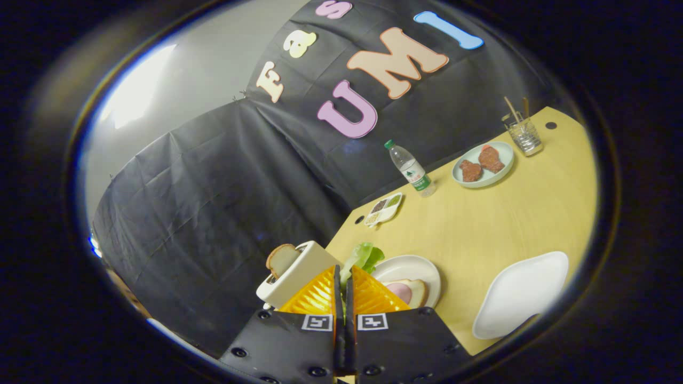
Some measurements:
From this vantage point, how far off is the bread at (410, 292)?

9.7 inches

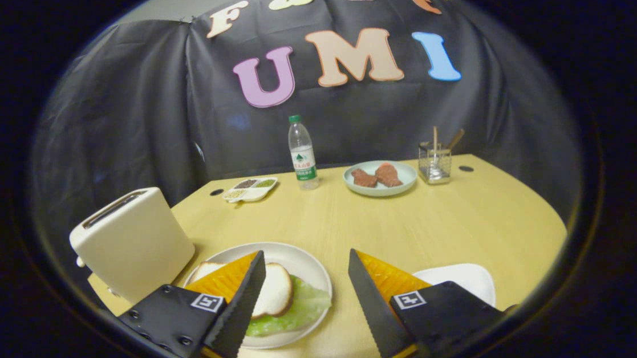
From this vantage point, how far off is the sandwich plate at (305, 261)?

9.7 inches

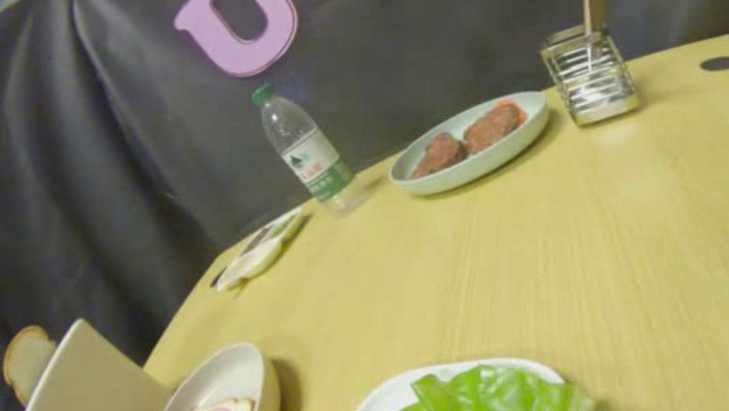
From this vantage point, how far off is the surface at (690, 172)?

10.3 inches

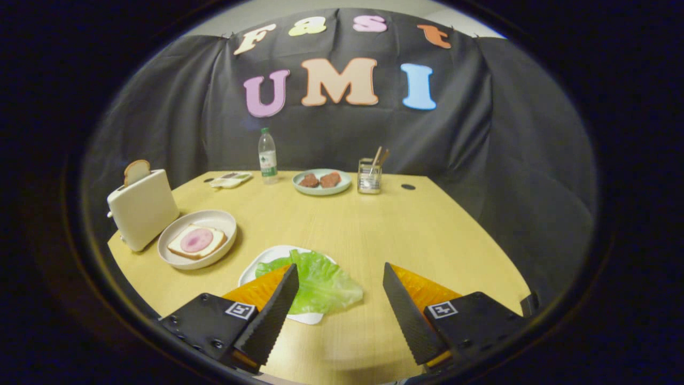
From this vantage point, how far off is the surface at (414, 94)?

26.7 inches

